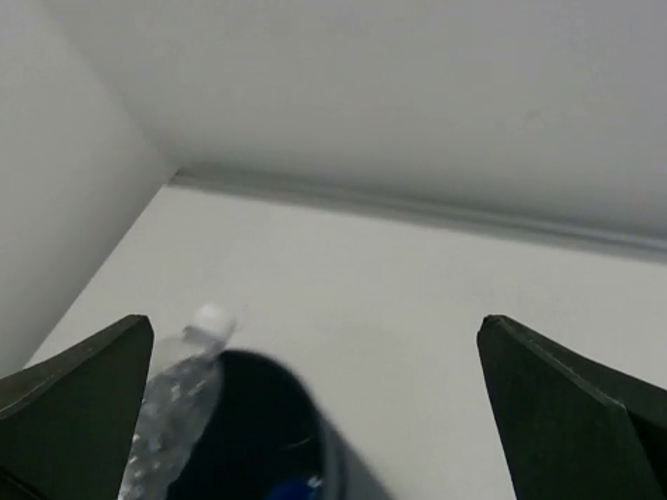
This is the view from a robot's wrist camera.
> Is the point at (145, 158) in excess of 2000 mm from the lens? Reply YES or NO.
NO
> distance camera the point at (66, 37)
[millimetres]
915
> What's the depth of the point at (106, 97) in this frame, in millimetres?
1005
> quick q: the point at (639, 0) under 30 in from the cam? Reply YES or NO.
YES
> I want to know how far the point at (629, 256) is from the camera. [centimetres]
59.0
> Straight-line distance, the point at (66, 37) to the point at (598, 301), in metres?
0.901
